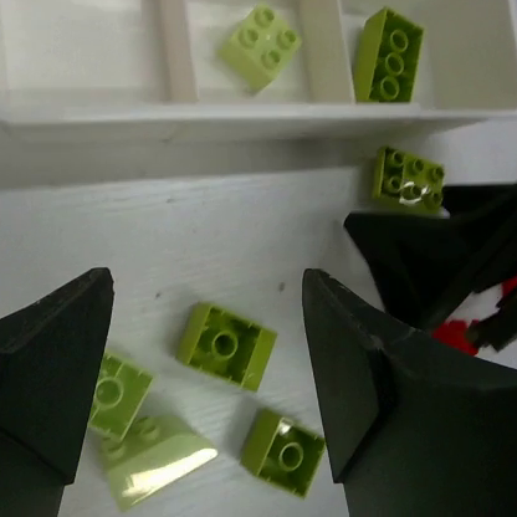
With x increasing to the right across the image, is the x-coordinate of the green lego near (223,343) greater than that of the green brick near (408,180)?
no
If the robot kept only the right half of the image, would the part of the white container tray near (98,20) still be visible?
no
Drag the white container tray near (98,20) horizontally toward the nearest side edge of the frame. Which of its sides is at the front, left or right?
left
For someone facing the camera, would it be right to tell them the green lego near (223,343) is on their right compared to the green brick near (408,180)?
yes
